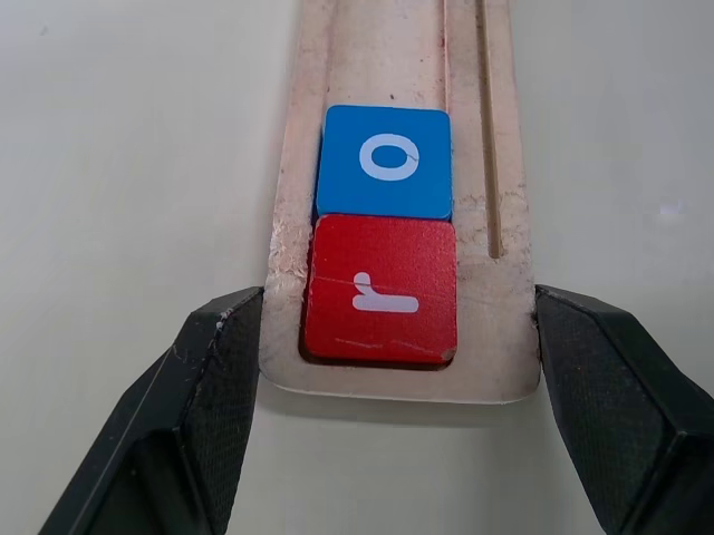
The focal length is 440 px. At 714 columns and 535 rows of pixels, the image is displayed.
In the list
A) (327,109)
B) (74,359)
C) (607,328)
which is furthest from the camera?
(327,109)

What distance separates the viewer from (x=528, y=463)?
9.1cm

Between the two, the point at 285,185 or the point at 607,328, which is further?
the point at 285,185

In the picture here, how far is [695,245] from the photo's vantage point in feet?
0.358

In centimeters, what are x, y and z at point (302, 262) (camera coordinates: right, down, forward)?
(-1.2, -0.2, 10.0)

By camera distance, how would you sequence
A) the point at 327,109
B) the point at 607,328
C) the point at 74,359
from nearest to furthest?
1. the point at 607,328
2. the point at 74,359
3. the point at 327,109

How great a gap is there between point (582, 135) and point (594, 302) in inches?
2.19

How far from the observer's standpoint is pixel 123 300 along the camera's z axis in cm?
9.8

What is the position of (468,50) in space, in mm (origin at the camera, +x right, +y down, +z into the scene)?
(31, -61, 121)

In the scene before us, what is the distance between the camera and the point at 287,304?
9.8cm

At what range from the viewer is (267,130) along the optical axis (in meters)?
0.115

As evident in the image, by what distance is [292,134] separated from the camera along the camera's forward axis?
114 mm

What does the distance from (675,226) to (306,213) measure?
9.3cm

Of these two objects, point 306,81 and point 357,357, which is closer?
point 357,357

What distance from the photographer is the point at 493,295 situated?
96 millimetres

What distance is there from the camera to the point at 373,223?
0.101 m

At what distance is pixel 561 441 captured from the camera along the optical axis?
9.3cm

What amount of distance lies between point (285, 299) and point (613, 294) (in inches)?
3.03

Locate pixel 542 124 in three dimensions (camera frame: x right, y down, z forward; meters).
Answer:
(0.051, -0.040, 0.118)

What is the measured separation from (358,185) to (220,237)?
0.035 metres

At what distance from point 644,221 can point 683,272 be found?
1.5 cm

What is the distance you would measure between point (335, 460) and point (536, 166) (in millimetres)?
87
